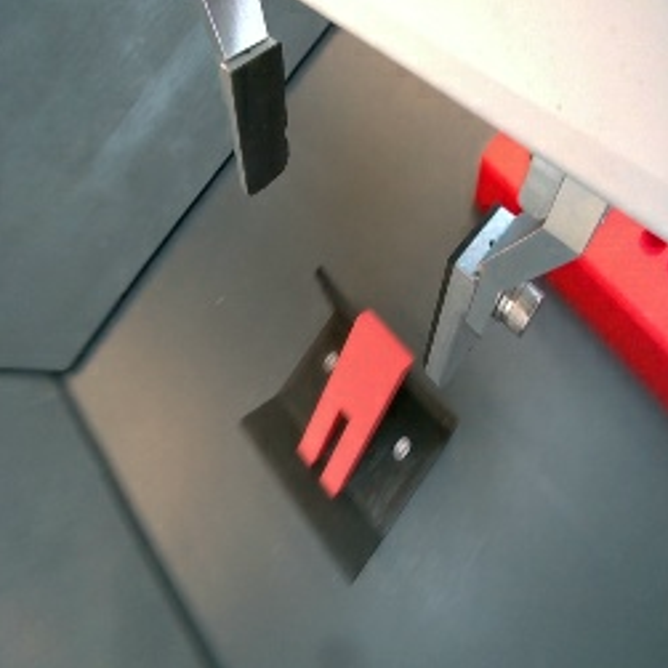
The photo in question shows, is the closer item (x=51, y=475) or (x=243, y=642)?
(x=243, y=642)

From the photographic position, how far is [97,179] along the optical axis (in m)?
0.373

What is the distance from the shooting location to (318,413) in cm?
30.5

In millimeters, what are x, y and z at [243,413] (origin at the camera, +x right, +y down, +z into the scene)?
(-78, 52, 356)

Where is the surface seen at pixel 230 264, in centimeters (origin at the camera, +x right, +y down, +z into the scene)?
(-9.8, -4.9, 38.8)

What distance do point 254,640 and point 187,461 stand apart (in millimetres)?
122

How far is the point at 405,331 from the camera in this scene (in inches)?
13.48

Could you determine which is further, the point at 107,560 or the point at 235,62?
the point at 107,560

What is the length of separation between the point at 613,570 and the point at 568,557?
27 mm

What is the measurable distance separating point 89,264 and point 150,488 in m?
0.168

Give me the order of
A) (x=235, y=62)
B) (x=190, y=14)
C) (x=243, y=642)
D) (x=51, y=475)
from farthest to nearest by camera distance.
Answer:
1. (x=190, y=14)
2. (x=51, y=475)
3. (x=243, y=642)
4. (x=235, y=62)

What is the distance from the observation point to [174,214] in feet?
1.313

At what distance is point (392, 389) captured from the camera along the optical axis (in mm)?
266

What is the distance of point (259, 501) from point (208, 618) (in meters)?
0.079

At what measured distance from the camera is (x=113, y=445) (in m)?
0.376

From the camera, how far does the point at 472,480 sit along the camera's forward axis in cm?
31.0

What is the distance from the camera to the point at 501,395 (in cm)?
31.7

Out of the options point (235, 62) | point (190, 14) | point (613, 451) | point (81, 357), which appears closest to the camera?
point (235, 62)

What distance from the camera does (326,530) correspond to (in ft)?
0.951

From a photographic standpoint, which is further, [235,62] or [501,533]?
[501,533]

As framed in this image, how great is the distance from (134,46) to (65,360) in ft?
0.753

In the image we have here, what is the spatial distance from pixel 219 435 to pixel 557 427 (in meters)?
0.268

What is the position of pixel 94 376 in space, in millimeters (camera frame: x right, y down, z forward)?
(-232, 31, 395)
